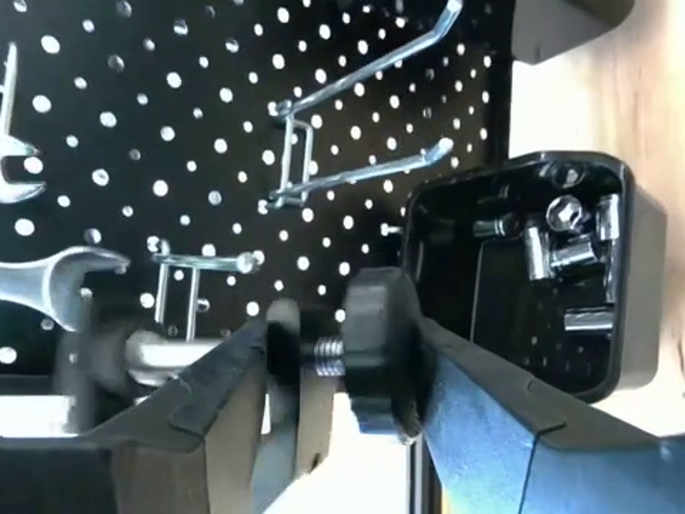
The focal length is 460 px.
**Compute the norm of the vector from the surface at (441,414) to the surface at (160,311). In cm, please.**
14.1 cm

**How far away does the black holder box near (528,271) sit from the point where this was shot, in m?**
0.238 m

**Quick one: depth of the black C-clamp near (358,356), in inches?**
3.6 in

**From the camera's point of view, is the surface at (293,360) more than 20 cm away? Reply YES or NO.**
NO

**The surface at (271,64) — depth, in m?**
0.234 m

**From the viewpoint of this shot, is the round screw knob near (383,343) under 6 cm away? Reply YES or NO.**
NO

